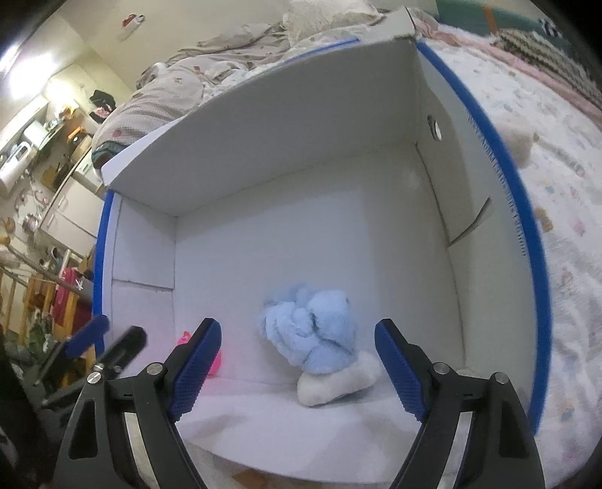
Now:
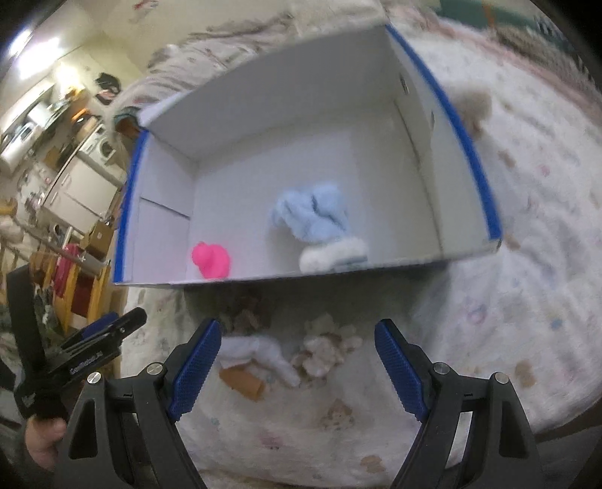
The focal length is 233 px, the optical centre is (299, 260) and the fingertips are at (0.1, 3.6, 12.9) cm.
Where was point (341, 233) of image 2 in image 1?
[348, 361]
